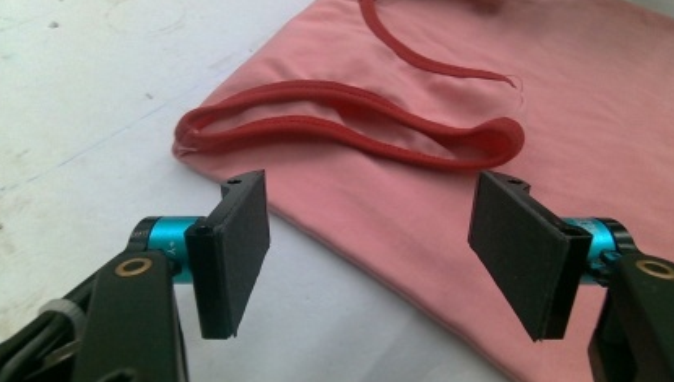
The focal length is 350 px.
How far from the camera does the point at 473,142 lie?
159mm

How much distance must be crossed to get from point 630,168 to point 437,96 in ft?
0.33

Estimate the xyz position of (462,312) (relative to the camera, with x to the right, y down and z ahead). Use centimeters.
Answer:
(4.5, 4.4, 12.5)

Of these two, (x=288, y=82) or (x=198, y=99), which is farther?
(x=198, y=99)

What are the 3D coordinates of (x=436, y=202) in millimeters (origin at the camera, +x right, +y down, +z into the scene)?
(43, 5, 152)

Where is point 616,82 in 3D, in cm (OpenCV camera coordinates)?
(17.2, -6.7, 21.4)

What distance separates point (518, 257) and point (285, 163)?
0.341 feet

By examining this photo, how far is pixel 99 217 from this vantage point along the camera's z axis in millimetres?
144

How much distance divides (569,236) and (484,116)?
0.11 m

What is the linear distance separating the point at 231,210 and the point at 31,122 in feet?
0.53

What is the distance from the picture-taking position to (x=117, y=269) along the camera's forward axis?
67mm

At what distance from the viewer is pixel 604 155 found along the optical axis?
176 mm

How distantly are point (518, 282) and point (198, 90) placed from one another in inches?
7.06

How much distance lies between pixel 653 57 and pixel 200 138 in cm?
28.9

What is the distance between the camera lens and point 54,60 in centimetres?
20.2

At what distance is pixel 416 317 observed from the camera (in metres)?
0.13

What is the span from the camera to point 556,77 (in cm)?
21.4

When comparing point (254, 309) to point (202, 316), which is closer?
point (202, 316)

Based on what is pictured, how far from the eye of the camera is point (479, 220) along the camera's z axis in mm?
104

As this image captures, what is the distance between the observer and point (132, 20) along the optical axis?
0.23m

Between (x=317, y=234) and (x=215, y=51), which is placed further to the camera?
(x=215, y=51)

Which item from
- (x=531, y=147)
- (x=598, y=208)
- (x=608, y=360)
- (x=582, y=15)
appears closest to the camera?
(x=608, y=360)

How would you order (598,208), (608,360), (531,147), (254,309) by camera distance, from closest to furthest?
1. (608,360)
2. (254,309)
3. (598,208)
4. (531,147)
